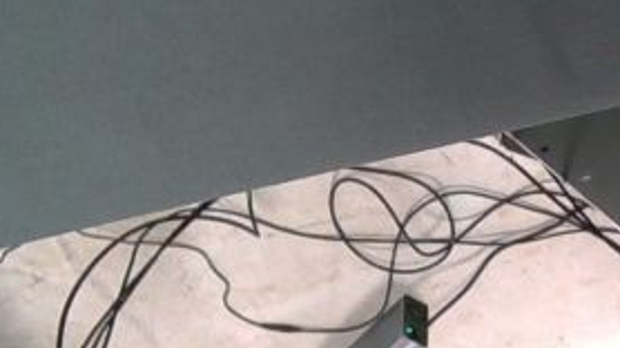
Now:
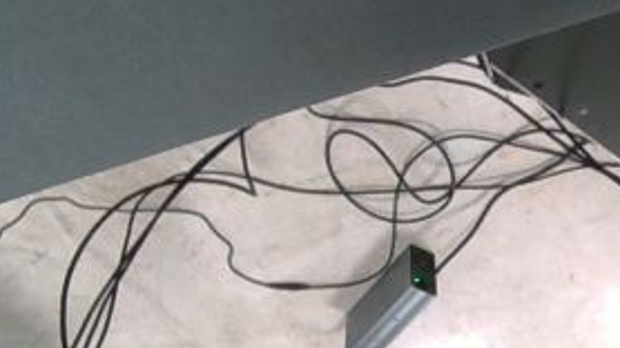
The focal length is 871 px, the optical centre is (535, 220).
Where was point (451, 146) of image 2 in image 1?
[453, 201]
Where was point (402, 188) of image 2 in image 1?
[402, 239]
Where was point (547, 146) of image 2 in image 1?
[547, 207]
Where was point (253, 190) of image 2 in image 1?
[256, 230]
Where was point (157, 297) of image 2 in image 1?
[149, 330]
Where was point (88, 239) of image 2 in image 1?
[91, 268]
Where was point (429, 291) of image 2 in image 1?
[420, 342]
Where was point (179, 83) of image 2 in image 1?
[241, 139]
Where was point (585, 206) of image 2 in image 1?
[580, 269]
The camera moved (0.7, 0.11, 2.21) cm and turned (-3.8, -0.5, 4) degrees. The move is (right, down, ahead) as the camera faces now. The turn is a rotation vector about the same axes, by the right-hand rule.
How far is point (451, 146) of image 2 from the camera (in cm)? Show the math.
Match in image 1: (453, 201)
Lens distortion: small
With the camera's turn undone = (453, 201) rotated by (3.8, 0.5, -4) degrees = (457, 149)
Shift in x = 457 - 451 = 6 px, too small to triangulate
Estimated depth ≈ 132.2 cm
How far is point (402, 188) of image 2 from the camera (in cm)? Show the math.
Match in image 1: (402, 239)
Lens distortion: small
With the camera's turn undone = (402, 239) rotated by (3.8, 0.5, -4) degrees = (409, 190)
Shift in x = 409 - 402 = 7 px, too small to triangulate
Estimated depth ≈ 135.9 cm
